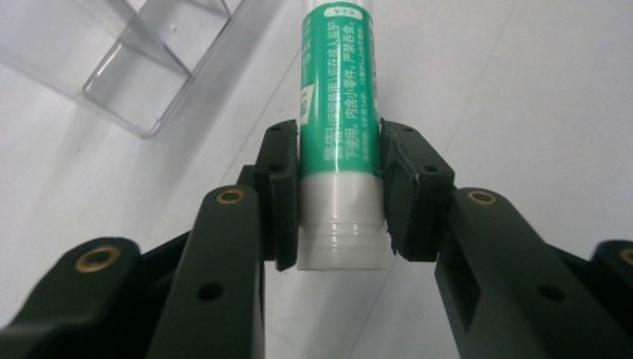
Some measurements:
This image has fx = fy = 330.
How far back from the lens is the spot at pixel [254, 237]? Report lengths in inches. 2.6 in.
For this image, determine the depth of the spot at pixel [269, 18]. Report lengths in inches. 7.2 in.
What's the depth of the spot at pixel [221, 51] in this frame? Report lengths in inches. 7.2 in.
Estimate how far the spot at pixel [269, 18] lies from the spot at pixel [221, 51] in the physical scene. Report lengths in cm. 3.3 cm.
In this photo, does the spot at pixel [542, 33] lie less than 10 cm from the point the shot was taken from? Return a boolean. False
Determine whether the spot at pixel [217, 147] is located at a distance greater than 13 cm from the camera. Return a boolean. True
